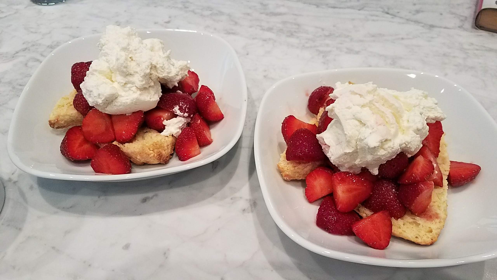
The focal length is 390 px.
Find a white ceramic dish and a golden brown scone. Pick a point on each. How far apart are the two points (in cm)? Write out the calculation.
White ceramic dish: at (57, 83), depth ~ 37.0 cm
Golden brown scone: at (429, 217), depth ~ 28.4 cm
Gap in the image plane ~ 33.0 cm
Depth gap = 37.0 - 28.4 = 8.6 cm
Straight-line distance = sqrt(gap in the image plane**2 + depth gap**2) = sqrt(33.0**2 + 8.6**2) = 34.1 cm
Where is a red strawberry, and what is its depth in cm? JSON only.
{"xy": [385, 199], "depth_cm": 28.4}
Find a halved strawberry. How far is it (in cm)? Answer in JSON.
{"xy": [350, 190], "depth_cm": 28.0}
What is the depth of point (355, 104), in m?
0.278
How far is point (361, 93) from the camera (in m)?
0.285
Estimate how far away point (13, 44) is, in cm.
46.5
